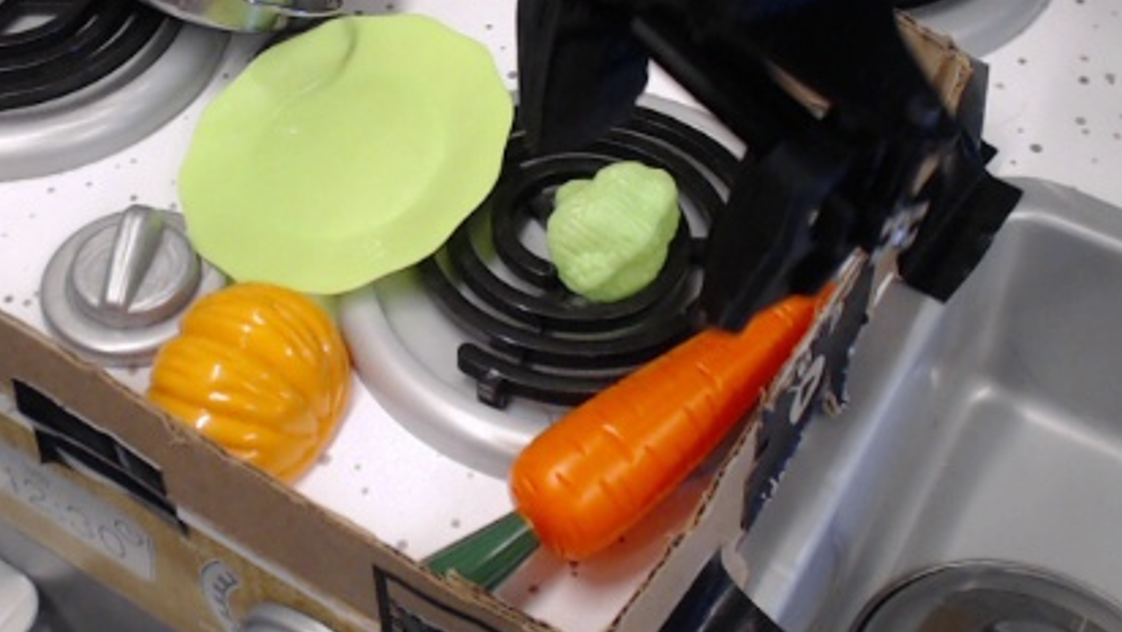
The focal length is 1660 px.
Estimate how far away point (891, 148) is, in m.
0.263
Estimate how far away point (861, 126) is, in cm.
26.6
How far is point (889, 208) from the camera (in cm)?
27.5
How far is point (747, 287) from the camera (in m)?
0.295
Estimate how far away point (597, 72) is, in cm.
34.0
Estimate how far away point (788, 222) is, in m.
0.279
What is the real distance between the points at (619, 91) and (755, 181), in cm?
7.0
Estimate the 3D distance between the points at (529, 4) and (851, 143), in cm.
7.5
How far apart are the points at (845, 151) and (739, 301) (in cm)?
3.8
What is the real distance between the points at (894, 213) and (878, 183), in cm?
0.7
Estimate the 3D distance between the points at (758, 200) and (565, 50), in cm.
6.0
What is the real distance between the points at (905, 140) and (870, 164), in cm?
1.6
